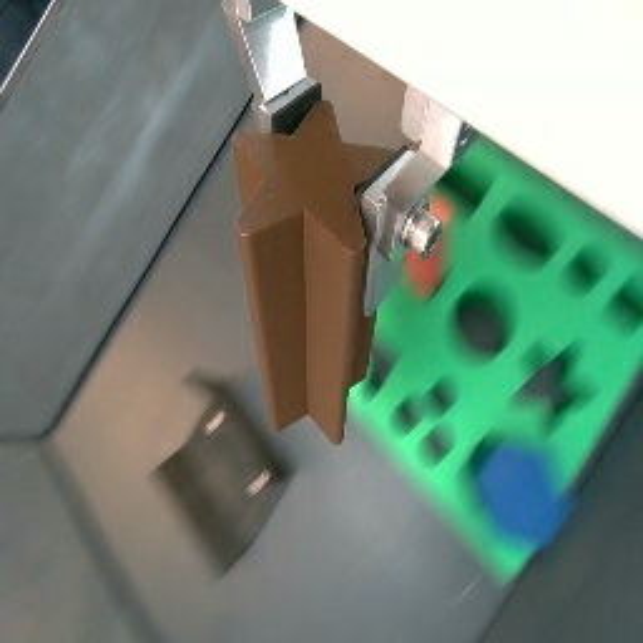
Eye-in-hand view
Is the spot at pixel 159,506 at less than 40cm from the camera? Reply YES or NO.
NO
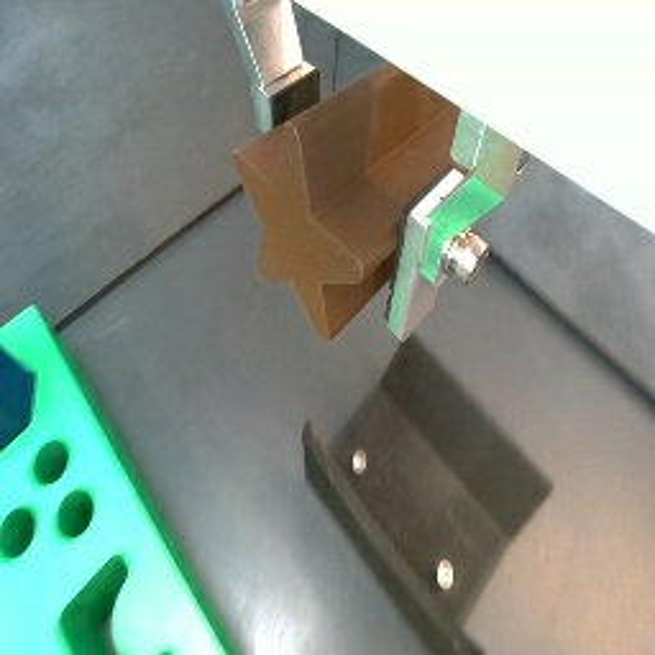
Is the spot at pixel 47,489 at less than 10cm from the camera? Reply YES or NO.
NO
